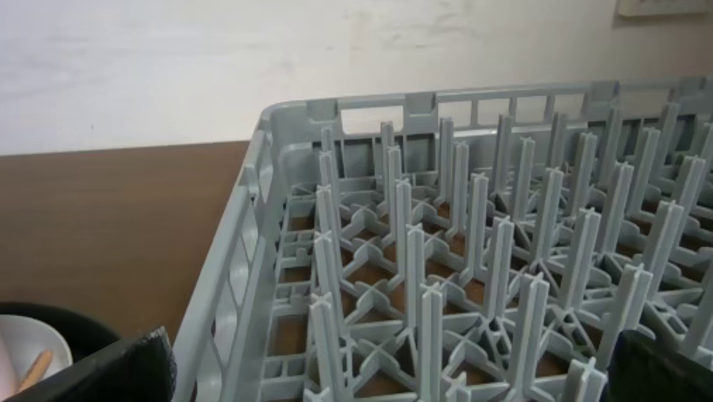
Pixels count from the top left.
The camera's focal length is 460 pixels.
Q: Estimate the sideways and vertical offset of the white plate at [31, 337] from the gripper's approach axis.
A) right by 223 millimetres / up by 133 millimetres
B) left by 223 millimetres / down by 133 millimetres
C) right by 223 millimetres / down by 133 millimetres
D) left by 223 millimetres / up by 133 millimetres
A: B
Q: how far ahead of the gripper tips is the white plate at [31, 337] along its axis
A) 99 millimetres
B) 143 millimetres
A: B
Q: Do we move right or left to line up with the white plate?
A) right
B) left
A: B
